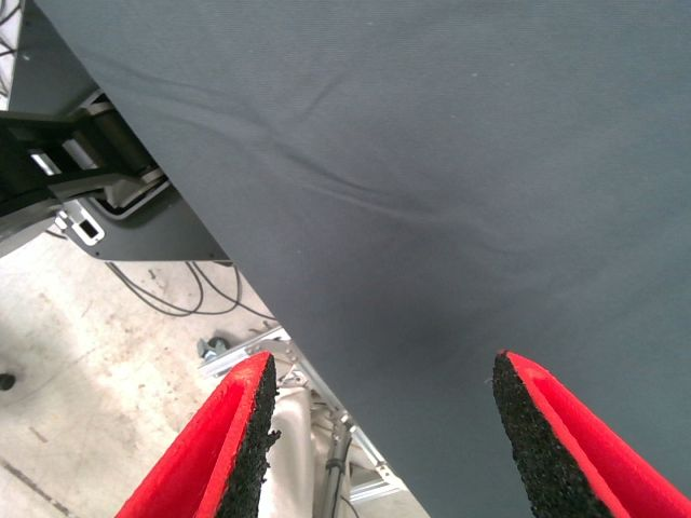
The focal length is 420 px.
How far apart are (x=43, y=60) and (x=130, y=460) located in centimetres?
157.2

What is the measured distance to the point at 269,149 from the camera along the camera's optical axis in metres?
0.210

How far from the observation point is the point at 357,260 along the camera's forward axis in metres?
0.229

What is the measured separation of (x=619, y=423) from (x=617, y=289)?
0.303 feet

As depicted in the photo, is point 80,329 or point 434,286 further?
point 80,329

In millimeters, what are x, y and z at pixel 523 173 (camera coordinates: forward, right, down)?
(201, 84, -45)

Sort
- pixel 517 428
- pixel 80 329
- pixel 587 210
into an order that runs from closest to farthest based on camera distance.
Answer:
1. pixel 517 428
2. pixel 587 210
3. pixel 80 329

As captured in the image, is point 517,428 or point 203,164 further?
point 203,164

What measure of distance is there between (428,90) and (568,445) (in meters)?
0.167

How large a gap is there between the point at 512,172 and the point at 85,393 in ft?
6.131

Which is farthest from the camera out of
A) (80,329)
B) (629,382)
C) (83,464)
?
(83,464)

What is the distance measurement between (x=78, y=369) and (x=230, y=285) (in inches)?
30.10

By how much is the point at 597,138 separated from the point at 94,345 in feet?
5.595

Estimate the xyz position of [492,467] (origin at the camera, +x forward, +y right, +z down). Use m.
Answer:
(0.276, 0.096, 0.135)

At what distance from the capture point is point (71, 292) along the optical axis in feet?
4.630

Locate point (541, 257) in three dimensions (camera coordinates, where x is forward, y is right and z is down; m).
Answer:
(0.216, 0.100, -0.005)

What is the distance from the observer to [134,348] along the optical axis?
4.855ft

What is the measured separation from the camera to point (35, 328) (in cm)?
150.1

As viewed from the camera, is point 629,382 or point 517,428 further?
point 629,382

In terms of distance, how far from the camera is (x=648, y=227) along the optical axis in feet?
0.668

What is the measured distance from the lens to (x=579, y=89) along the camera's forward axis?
18.3cm

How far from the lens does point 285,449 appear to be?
42.09 inches

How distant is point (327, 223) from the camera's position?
22.3 centimetres
